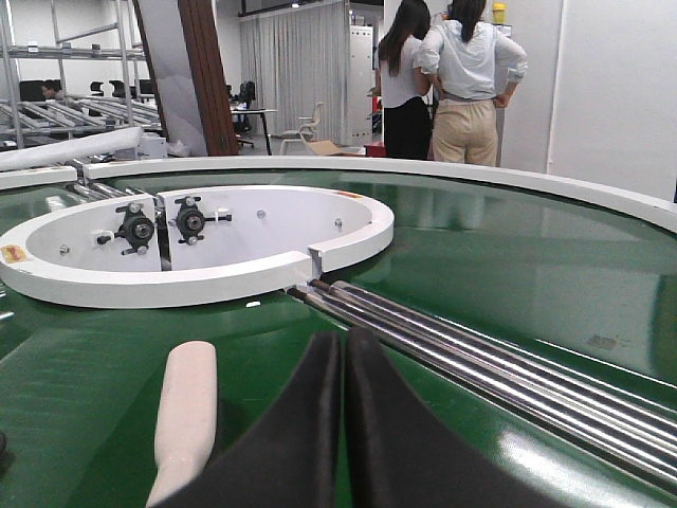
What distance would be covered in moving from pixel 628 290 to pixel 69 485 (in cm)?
64.7

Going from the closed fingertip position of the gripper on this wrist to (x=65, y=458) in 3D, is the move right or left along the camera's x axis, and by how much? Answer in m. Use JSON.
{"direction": "left", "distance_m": 0.198}

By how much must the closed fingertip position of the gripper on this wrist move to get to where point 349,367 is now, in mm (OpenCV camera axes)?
(2, -4, -15)

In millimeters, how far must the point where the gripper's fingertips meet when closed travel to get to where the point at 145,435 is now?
345

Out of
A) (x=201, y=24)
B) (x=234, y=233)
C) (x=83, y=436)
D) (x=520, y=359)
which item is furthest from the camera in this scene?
(x=201, y=24)

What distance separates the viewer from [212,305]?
63.5 cm

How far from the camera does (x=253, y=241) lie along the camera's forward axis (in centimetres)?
116.0

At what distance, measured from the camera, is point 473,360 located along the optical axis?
1.672 feet

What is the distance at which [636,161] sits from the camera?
2917 mm

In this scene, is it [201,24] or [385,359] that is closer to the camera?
[385,359]

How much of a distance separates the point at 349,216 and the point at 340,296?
389 mm

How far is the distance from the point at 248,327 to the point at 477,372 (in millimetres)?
248

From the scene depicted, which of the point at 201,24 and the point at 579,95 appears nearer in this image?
the point at 201,24

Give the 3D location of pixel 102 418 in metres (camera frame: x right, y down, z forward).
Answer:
(-0.192, 0.148, 0.428)

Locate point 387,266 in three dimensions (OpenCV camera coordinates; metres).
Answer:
(0.074, 0.045, 0.783)

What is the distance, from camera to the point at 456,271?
2.465 feet

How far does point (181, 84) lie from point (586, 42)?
2277mm

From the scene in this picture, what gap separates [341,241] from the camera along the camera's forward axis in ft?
2.473

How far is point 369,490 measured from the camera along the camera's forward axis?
0.084 meters

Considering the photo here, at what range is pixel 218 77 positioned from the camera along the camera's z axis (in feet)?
6.487

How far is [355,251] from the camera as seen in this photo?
752 millimetres

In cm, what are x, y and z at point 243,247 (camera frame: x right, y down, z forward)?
(-21.0, 2.4, 116.1)

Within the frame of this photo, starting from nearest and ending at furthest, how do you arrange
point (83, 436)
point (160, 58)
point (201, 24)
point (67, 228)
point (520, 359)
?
point (83, 436)
point (520, 359)
point (67, 228)
point (201, 24)
point (160, 58)

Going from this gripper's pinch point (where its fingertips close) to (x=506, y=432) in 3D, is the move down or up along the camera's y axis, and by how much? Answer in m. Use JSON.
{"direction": "down", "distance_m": 0.122}

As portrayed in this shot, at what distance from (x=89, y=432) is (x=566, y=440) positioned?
36.5 cm

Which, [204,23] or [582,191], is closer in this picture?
[582,191]

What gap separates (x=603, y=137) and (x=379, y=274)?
2.767 metres
